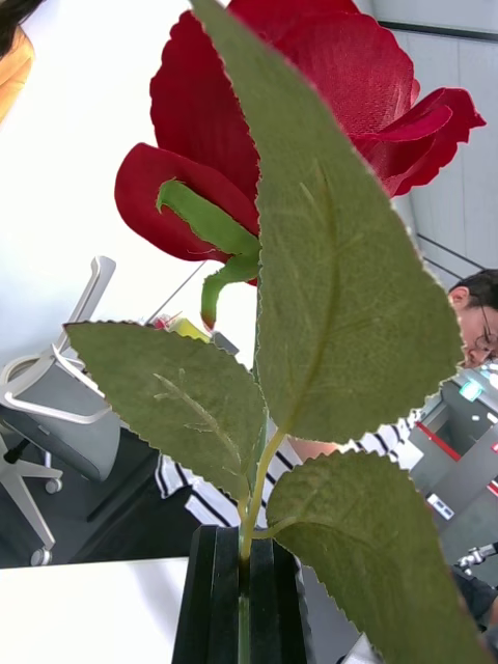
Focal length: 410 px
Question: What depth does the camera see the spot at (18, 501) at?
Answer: 1.503 m

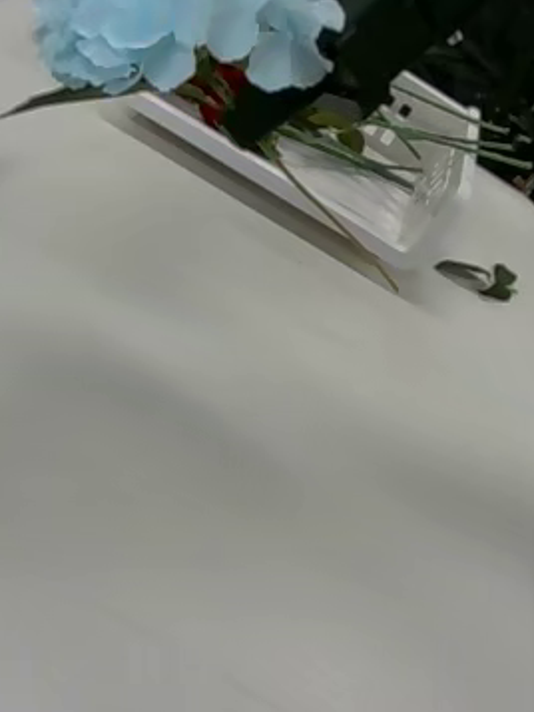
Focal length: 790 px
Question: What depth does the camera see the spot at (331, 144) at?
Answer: 0.912 m

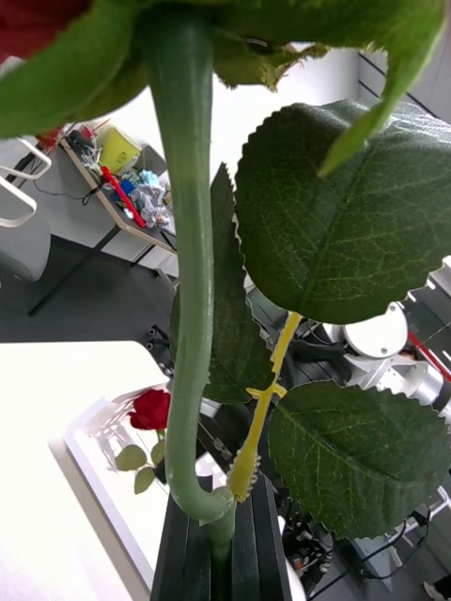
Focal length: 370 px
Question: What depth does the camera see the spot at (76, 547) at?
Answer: 0.483 m

